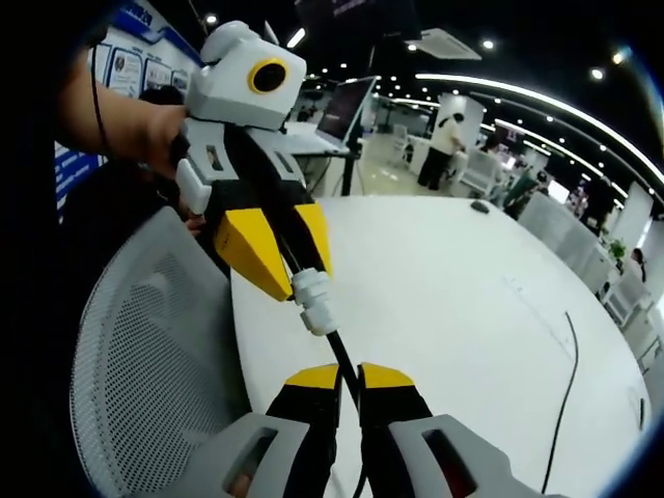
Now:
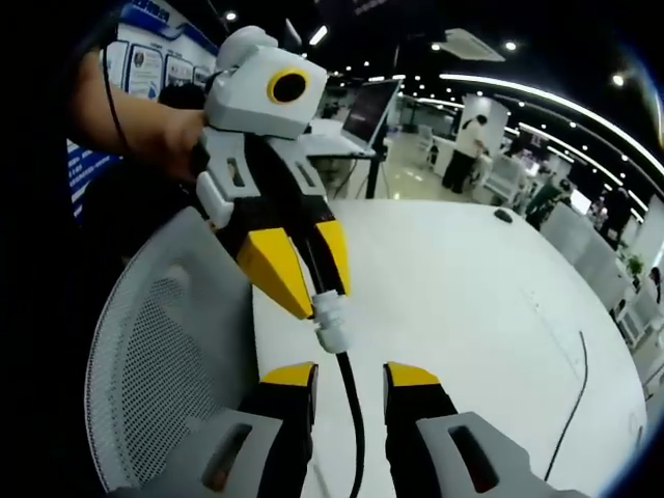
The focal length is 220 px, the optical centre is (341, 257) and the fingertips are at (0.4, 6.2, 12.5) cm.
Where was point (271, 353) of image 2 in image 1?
[253, 352]
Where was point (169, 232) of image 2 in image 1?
[149, 229]
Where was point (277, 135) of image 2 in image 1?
[256, 125]
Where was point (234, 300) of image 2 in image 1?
[215, 307]
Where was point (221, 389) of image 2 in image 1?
[207, 396]
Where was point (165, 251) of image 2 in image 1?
[144, 250]
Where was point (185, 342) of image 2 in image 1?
[167, 347]
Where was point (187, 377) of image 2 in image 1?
[171, 382]
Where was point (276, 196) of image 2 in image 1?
[254, 180]
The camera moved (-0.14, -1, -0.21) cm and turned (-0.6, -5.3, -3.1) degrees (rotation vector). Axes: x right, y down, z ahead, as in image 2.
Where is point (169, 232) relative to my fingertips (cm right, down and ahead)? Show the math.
Same point in image 1: (149, 229)
Lens distortion: too large to triangulate
Depth ≈ 20.5 cm
Right of the camera ≈ -20.9 cm
Down from the camera ≈ -3.0 cm
From the fingertips = (right, down, depth) - fingertips = (-20.9, -3.0, 20.5) - (0.4, 6.2, 12.5) = (-21.3, -9.2, 8.0) cm
Between the fingers? no
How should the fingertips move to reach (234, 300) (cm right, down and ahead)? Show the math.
Same point in image 1: (215, 307)
Lens distortion: too large to triangulate
Depth ≈ 29.5 cm
Right of the camera ≈ -15.9 cm
Down from the camera ≈ 6.3 cm
From the fingertips = (right, down, depth) - fingertips = (-15.9, 6.3, 29.5) - (0.4, 6.2, 12.5) = (-16.3, 0.1, 17.0) cm
Between the fingers? no
